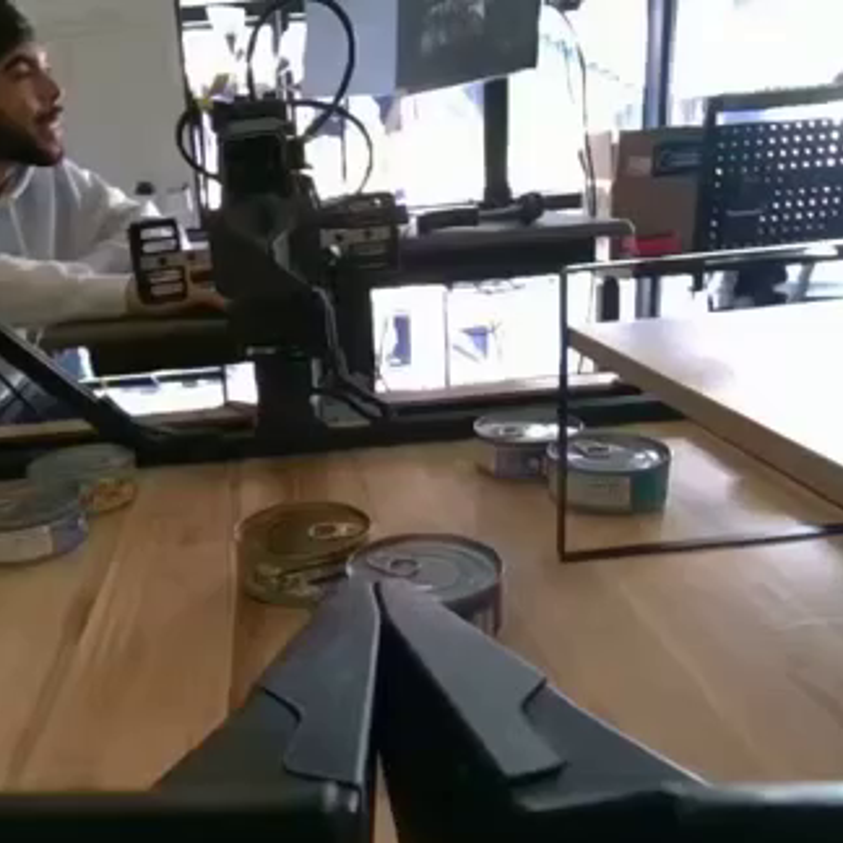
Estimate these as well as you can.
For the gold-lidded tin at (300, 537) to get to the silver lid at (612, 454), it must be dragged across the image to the right.
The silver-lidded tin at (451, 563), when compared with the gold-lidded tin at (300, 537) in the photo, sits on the right.
